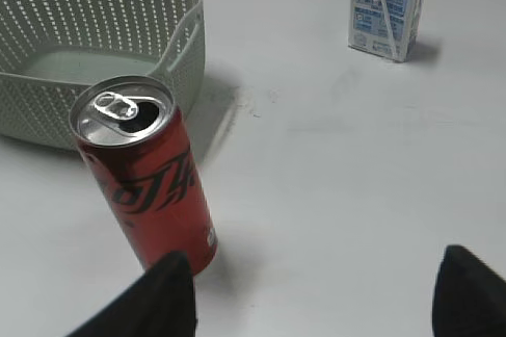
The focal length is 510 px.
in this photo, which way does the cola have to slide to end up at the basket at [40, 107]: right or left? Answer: left
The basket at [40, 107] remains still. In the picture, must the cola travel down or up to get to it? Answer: up
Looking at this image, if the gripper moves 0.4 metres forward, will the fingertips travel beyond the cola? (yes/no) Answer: yes
